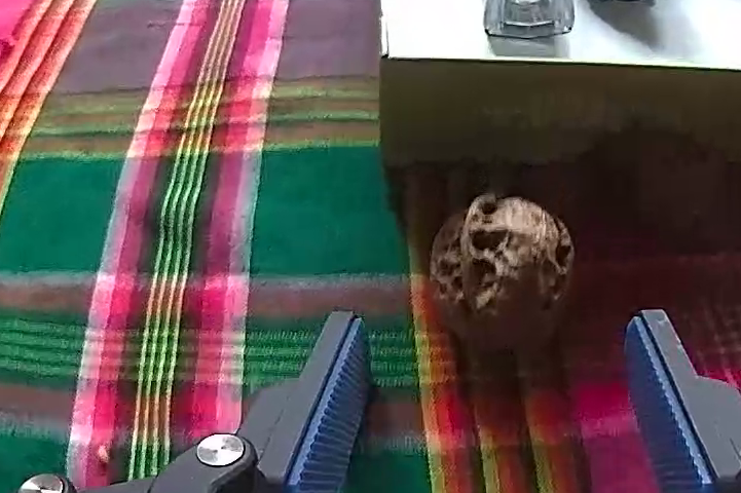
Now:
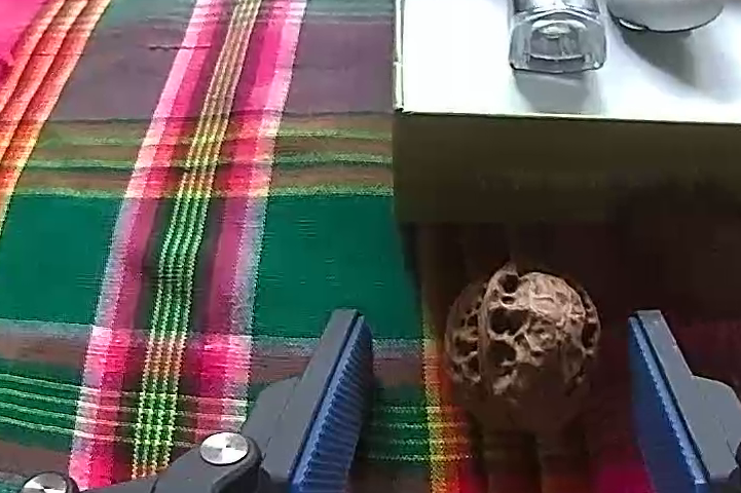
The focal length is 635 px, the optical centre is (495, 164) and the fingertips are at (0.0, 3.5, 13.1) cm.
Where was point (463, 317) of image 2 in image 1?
[446, 243]
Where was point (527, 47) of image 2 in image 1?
[501, 15]
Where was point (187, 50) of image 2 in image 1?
[182, 26]
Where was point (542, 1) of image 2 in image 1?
out of view
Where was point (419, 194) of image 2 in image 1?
[403, 138]
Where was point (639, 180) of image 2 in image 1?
[605, 122]
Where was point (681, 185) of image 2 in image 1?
[648, 133]
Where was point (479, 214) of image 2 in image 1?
[459, 153]
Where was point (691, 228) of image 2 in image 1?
[658, 174]
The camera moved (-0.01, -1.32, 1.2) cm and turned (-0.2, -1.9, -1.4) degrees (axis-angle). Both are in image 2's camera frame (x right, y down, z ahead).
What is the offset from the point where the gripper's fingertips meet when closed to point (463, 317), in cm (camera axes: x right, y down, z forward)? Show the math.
Match in image 1: (446, 243)
Lens distortion: small
Without the rotation = (446, 243) rotated by (0.2, 1.9, 1.4) degrees = (465, 240)
Shift in y = 240 - 317 = -77 px
Pixels from centre = 240 - 164 = 76 px
Depth = (focal length × move down - pixels from centre × move ahead) / shift = (635 × (-1.32) - 76 × 1.2) / (-77) = (-838.2 - 91.2) / (-77) = -929.4 / (-77) = 12.1 cm
Right of the camera = (x - centre x) × depth / focal length = (463 - 495) × 12.1 / 635 = -0.6 cm
Down from the camera = (y - centre y) × depth / focal length = (317 - 164) × 12.1 / 635 = 2.9 cm
From the fingertips = (right, down, depth) - fingertips = (-0.6, 2.9, 12.1) - (0.0, 3.5, 13.1) = (-0.6, -0.6, -1.0) cm
Between the fingers? yes
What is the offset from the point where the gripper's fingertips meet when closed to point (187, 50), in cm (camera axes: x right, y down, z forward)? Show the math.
Match in image 1: (182, 26)
Lens distortion: too large to triangulate
Depth ≈ 17.5 cm
Right of the camera ≈ -9.4 cm
Down from the camera ≈ -3.5 cm
From the fingertips = (right, down, depth) - fingertips = (-9.4, -3.5, 17.5) - (0.0, 3.5, 13.1) = (-9.4, -7.0, 4.4) cm
Between the fingers? no
